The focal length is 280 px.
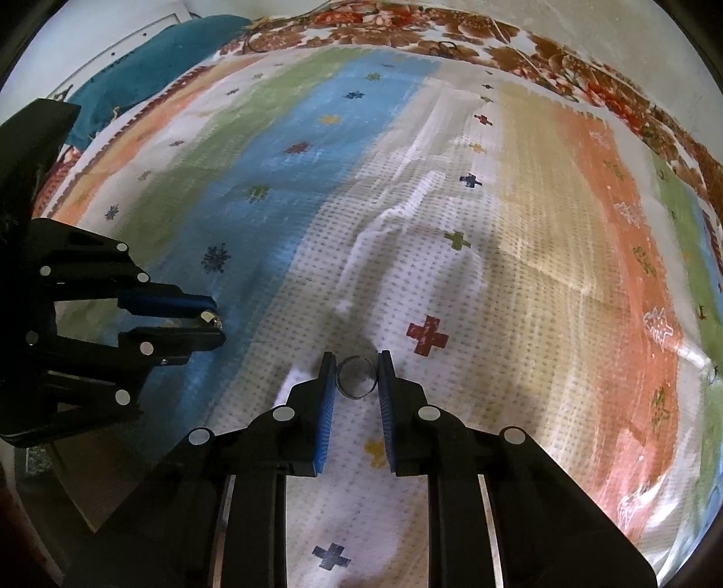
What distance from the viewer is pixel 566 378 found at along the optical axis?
110 mm

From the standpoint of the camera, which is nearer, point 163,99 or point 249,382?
point 249,382

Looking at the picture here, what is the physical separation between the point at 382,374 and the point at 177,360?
9.7 cm

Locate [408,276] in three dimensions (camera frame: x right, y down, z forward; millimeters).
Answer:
(24, -10, 141)

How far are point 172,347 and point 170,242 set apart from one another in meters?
0.108

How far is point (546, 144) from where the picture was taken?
0.204m

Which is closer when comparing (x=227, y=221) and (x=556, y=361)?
(x=556, y=361)

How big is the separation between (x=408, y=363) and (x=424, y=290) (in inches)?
1.49

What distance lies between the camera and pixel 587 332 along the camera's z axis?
120 mm

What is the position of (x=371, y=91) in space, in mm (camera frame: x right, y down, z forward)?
(12, -228, 250)

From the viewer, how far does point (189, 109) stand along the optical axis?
0.942ft

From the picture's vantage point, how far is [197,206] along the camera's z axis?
187 millimetres

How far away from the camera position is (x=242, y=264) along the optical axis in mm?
157

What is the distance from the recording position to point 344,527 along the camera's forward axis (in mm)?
89

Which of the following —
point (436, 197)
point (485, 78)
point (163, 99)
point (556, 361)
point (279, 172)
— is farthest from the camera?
point (163, 99)

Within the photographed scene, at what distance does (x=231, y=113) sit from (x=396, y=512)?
1.281 feet

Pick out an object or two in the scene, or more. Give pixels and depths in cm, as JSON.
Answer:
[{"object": "striped bedspread", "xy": [519, 225], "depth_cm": 15.4}]

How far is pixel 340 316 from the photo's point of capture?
135 millimetres
